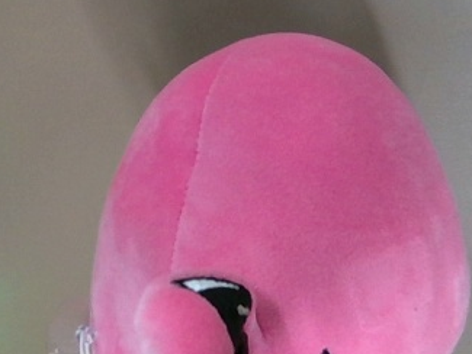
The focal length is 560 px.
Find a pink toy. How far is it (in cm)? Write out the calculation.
Pixel: (282, 173)
Opposite edges: (92, 323), (446, 184)
Size in pixels = √((446 - 92)² + (323 - 184)²) = 380 px
Physical size ≈ 13.3 cm
Distance = focal length · physical size / size in pixels = 560 · 13.3 / 380 = 19.6 cm
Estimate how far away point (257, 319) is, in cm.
15.4
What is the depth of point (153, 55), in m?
0.437
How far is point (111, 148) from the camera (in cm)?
46.9
